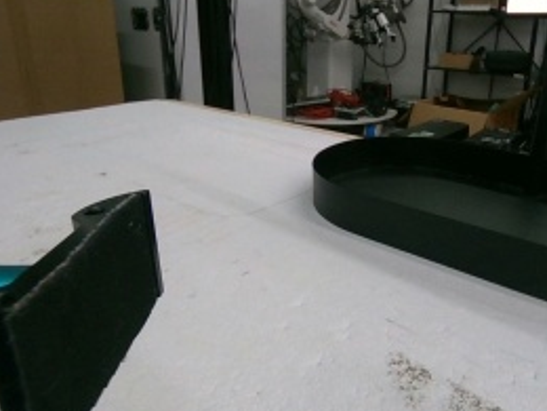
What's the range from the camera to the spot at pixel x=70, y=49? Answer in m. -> 1.96 m
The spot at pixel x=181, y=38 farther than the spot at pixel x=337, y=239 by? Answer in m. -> 1.59 m
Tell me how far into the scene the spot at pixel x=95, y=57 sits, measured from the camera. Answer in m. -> 2.04 m
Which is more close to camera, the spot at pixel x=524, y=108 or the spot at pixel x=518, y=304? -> the spot at pixel x=518, y=304
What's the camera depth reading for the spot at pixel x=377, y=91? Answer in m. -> 3.59 m
